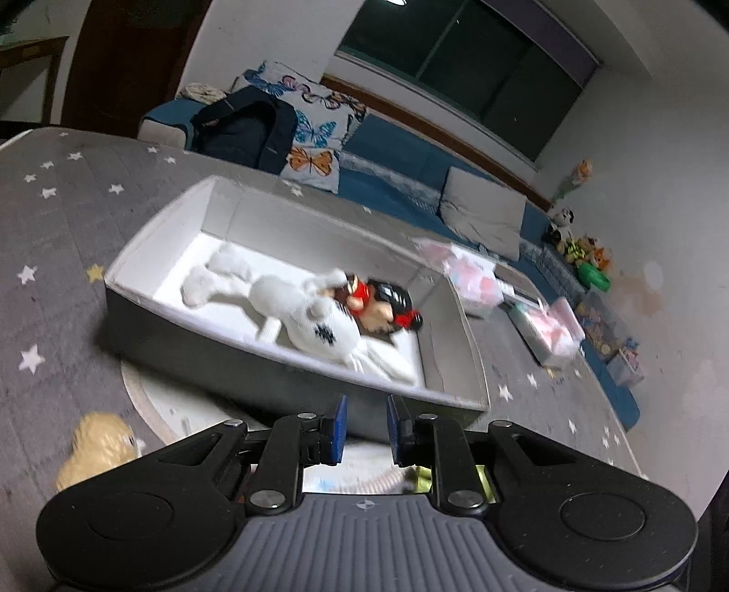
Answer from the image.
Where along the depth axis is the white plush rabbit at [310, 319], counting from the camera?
26.5 centimeters.
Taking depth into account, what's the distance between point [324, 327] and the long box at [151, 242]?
15.4 centimeters.
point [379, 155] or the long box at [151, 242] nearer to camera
The long box at [151, 242].
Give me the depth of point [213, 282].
26.9 centimeters.
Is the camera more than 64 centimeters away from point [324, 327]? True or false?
False.
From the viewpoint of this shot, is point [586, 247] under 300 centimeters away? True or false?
True.
